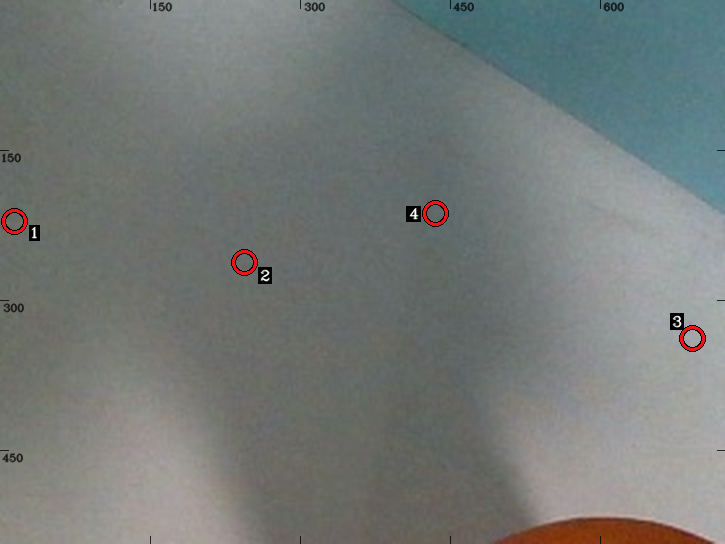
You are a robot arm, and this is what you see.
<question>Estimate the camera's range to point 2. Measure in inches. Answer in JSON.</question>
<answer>{"answer_in": 7.3}</answer>
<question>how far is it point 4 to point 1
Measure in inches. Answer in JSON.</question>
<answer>{"answer_in": 3.0}</answer>
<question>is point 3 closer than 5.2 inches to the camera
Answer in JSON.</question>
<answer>{"answer": false}</answer>
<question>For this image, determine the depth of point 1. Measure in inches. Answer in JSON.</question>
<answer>{"answer_in": 7.3}</answer>
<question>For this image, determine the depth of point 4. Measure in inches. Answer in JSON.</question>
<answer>{"answer_in": 7.5}</answer>
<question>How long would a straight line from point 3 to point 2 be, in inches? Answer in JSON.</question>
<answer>{"answer_in": 3.2}</answer>
